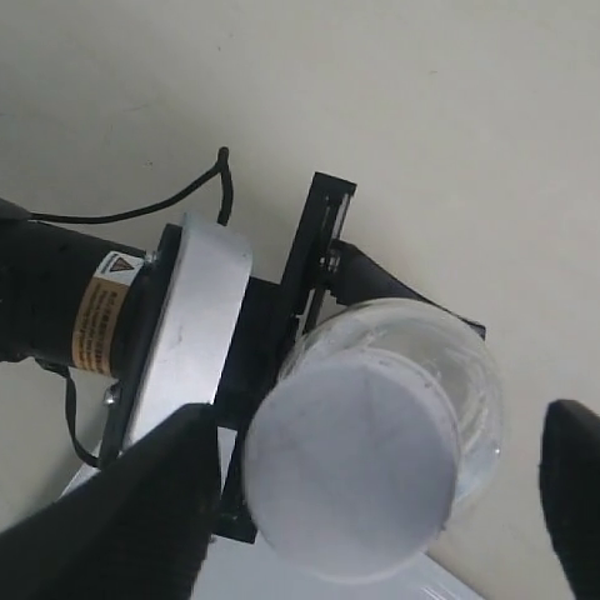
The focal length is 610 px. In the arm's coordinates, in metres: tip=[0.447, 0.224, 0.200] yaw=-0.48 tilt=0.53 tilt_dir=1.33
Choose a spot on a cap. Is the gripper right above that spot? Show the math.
Cap: pixel (353, 465)
Going straight down, the gripper lands at: (383, 448)
Offset right in the image ≈ -0.004 m
Offset up in the image ≈ -0.001 m
Image right, in the arm's axes = (cos(yaw), sin(yaw)) = (cos(-0.48), sin(-0.48)) = (0.887, -0.462)
Image up, in the arm's axes = (-sin(yaw), cos(yaw)) = (0.462, 0.887)
Move = offset right × image right + offset up × image up = -0.004 × (0.887, -0.462) + (-0.001) × (0.462, 0.887) = (-0.004, 0.001) m
Goal = tip + move = (0.447, 0.224) + (-0.004, 0.001) = (0.443, 0.225) m
Length of the move = √((-0.004)² + 0.001²) = 0.004 m
Lined up (within 0.02 m)? 0.004 < 0.02, so yes
